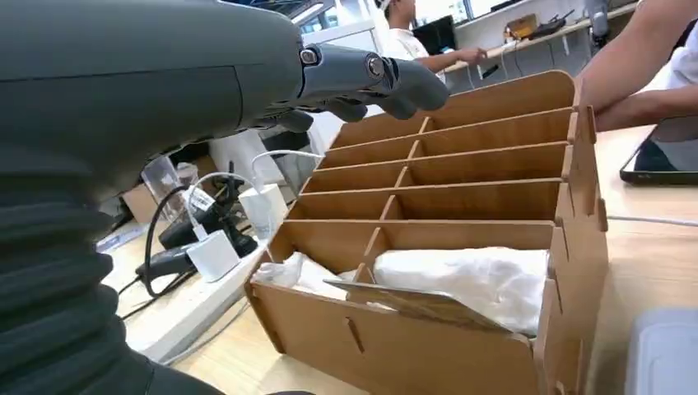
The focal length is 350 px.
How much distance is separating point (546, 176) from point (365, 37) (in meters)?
0.422

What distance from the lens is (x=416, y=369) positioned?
0.540 ft

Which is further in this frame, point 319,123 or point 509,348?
point 319,123

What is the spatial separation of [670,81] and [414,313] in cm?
58.0

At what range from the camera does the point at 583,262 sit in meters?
0.171

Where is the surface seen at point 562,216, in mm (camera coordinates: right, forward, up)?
(87, 146, -7)

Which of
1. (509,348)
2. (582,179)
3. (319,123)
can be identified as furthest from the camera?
(319,123)

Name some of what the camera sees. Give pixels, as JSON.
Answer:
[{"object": "card", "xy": [416, 302]}]

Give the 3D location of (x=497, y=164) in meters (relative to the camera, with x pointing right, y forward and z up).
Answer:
(0.076, 0.188, 0.019)

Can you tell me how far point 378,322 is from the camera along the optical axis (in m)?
0.164

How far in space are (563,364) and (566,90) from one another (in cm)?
14.1

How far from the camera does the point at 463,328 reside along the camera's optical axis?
134mm

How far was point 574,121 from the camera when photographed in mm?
172

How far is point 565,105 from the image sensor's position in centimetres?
19.5

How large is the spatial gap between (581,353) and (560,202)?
0.070 m

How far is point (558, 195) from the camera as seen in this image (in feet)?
0.520

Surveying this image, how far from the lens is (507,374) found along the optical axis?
0.130 metres

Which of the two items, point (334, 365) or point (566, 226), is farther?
point (334, 365)
